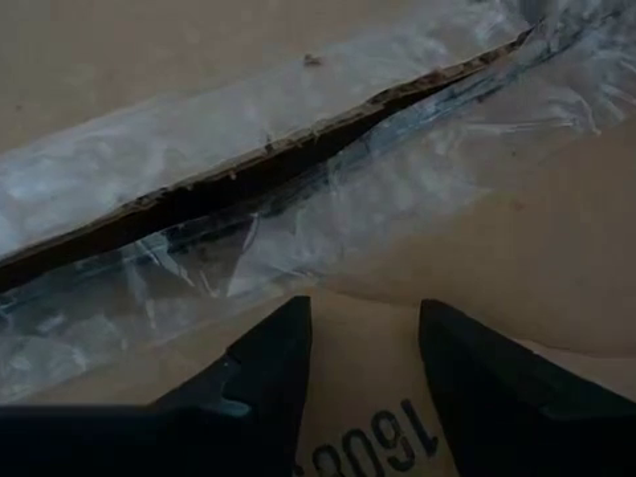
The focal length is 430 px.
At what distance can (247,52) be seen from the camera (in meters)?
0.13

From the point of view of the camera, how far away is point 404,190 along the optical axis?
119 mm

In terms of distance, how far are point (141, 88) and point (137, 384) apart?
0.09 metres

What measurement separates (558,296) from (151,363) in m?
0.10

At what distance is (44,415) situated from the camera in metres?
0.04

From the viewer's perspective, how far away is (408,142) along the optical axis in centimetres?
12.2

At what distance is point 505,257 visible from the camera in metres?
0.11

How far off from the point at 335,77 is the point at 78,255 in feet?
0.28

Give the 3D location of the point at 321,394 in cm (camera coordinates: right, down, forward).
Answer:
(0.1, 3.8, 10.3)

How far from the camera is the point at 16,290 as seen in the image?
11.1 cm

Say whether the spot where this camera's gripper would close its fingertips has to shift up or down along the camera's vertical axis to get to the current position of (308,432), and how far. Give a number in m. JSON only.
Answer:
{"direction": "down", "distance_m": 0.026}

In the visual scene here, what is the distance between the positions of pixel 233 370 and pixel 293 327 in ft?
0.07

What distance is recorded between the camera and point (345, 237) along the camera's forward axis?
4.50 inches

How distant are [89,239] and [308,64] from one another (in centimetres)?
7.6

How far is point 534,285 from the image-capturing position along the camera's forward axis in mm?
110

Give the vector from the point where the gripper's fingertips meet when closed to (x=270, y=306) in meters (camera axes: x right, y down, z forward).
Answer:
(-0.025, -0.003, 0.002)

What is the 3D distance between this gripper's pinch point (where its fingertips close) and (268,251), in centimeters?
3.1

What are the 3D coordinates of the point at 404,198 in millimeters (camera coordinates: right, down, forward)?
(24, -11, 118)

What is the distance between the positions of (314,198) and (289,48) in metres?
0.05

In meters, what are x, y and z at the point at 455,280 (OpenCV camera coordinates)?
(0.036, 0.011, 0.111)

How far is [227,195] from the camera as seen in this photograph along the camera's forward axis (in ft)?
0.37

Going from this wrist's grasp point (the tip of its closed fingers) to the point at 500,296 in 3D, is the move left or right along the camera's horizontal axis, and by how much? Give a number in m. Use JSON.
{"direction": "right", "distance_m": 0.034}
